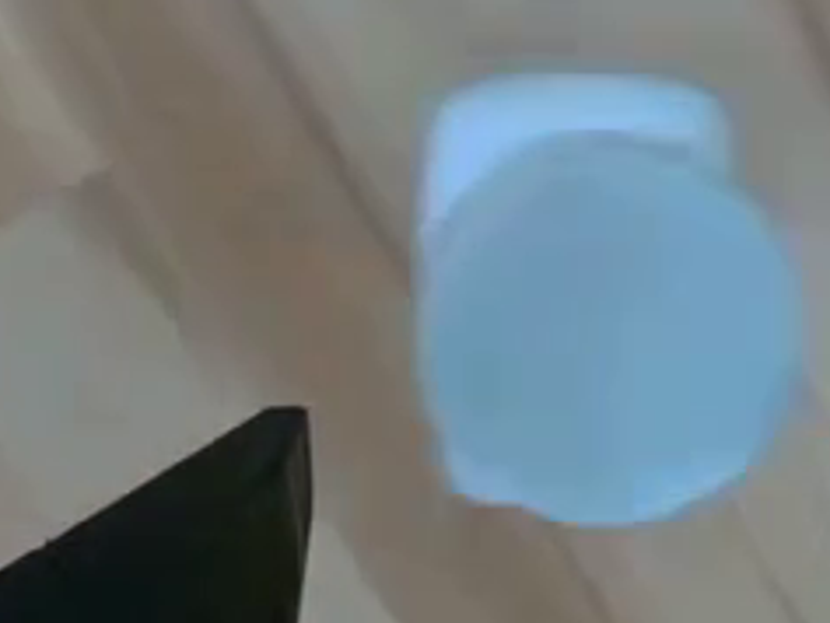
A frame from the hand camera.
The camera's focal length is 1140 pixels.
- Planning a pinch grasp: is the white bottle located at (x=611, y=302) narrower than the 7 centimetres finger gap?
- Yes.
